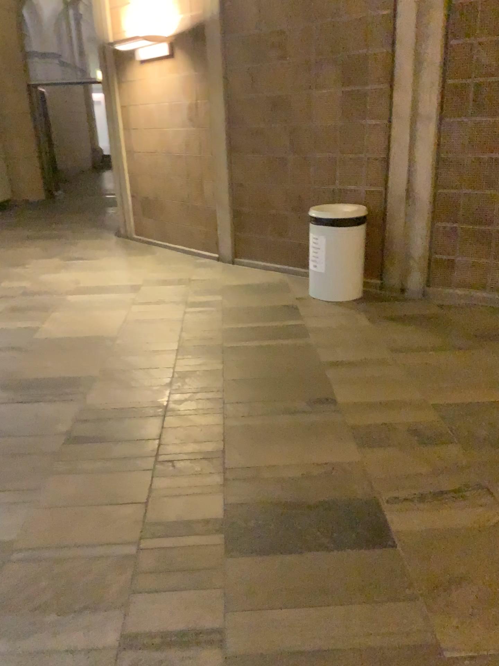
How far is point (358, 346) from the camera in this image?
141 inches

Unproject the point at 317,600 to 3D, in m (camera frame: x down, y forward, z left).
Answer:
(0.85, 1.70, -0.21)

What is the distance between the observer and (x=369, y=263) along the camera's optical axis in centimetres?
476

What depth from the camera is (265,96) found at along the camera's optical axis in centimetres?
496

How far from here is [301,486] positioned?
224cm

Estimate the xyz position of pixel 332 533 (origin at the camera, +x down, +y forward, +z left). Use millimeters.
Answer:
(743, 1975, -302)

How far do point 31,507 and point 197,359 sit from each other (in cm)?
149

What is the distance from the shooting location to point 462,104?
12.9 feet

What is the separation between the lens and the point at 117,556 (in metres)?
1.90

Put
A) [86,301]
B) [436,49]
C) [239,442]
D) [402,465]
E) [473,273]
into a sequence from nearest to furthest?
[402,465]
[239,442]
[436,49]
[473,273]
[86,301]

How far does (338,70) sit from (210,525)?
3.75 meters

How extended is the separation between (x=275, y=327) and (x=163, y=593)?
7.83 ft

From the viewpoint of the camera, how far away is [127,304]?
4.53 m

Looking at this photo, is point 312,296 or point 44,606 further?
point 312,296

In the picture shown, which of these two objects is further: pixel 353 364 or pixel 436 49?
pixel 436 49

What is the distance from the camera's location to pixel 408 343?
141 inches

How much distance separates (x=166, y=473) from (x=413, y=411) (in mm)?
1272

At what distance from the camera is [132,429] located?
2.70 meters

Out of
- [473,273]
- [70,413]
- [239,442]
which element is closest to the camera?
[239,442]

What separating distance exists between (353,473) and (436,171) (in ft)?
9.05

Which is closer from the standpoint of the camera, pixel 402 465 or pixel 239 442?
pixel 402 465

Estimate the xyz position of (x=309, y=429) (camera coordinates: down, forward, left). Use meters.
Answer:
(0.50, 2.65, -0.29)

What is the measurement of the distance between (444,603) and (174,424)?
147 cm
